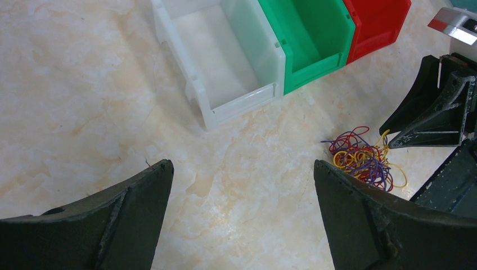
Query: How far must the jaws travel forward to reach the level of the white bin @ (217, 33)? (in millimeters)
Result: 268 millimeters forward.
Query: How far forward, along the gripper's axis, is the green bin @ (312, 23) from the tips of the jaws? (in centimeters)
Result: The green bin @ (312, 23) is 30 centimeters ahead.
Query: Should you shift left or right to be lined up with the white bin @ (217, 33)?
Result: It's left for the white bin @ (217, 33).
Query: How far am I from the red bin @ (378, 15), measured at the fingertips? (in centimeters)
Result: 41 centimeters away.
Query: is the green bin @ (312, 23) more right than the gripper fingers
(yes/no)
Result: Yes
